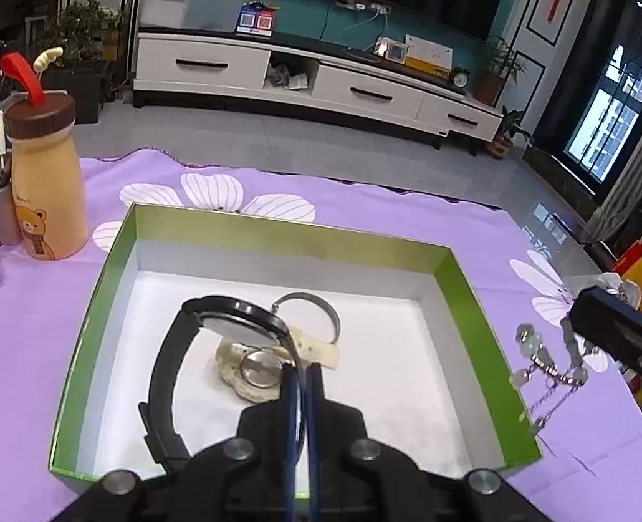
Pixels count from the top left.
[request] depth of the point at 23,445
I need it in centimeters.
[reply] 16.9 cm, roughly.
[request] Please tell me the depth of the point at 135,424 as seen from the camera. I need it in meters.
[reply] About 0.211 m.
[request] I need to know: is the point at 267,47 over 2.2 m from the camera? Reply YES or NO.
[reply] NO
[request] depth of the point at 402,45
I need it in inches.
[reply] That's 74.7 in.
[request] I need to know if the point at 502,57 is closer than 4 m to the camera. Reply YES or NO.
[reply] YES
